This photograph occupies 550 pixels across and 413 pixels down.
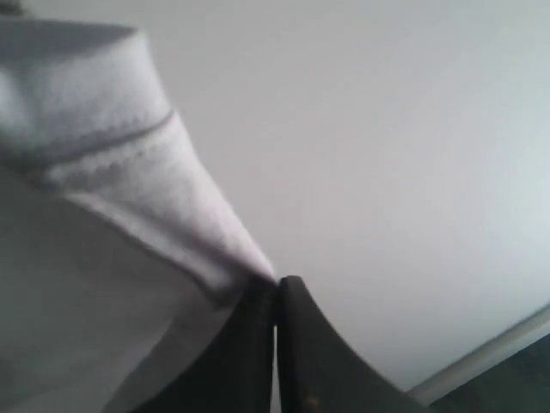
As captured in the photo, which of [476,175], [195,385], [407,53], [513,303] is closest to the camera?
[195,385]

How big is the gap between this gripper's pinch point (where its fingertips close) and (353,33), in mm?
477

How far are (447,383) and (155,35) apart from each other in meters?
0.975

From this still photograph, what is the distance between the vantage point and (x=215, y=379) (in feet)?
0.228

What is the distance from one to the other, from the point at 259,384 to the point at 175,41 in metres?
0.506

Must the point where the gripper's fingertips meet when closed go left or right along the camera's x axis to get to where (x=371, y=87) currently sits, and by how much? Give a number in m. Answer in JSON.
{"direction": "right", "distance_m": 0.131}

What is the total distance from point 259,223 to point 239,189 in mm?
76

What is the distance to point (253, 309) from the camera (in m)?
0.095

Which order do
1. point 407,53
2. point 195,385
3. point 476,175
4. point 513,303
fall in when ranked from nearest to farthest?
point 195,385
point 407,53
point 476,175
point 513,303

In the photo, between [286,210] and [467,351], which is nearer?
[286,210]

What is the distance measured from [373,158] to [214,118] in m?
0.247

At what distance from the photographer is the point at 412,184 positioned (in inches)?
26.92

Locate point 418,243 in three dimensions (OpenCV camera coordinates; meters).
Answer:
(0.262, 0.096, 0.764)

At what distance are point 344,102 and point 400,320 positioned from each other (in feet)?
1.716

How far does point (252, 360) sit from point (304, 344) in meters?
0.011

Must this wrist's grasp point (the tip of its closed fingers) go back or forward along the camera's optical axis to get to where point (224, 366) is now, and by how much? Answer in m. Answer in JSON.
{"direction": "back", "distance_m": 0.047}

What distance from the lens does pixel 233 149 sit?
0.609 metres

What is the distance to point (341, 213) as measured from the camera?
701 mm

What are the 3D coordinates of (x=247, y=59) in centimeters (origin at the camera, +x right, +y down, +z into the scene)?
(-3.3, -16.4, 53.6)

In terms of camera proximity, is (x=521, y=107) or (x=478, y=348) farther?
(x=478, y=348)

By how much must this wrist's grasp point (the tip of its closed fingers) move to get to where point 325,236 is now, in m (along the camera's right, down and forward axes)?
(0.087, 0.046, 0.605)

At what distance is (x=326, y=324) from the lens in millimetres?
90

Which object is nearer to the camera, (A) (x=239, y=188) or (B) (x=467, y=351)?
(A) (x=239, y=188)

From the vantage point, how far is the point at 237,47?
525mm

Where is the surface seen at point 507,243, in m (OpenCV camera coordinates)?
(0.434, 0.099, 0.793)

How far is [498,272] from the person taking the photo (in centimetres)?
83.7

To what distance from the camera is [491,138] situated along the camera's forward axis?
651 mm
